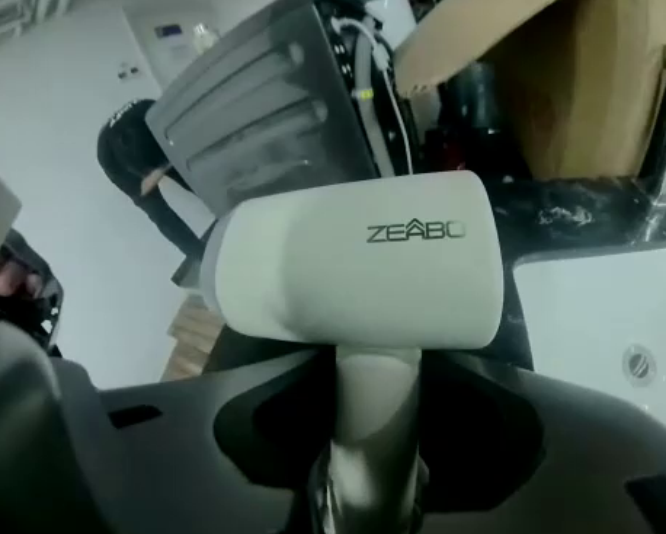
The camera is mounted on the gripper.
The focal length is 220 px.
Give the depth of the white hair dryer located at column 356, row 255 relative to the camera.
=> 2.7 inches
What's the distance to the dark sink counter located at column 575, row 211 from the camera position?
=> 5.0 inches
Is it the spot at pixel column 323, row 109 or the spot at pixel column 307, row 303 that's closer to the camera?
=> the spot at pixel column 307, row 303
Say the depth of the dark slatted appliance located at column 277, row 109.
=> 12.5 inches
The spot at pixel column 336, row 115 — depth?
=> 12.0 inches
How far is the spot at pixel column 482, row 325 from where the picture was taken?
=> 2.4 inches
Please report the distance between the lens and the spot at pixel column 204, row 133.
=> 15.4 inches
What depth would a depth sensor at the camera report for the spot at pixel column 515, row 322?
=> 4.4 inches
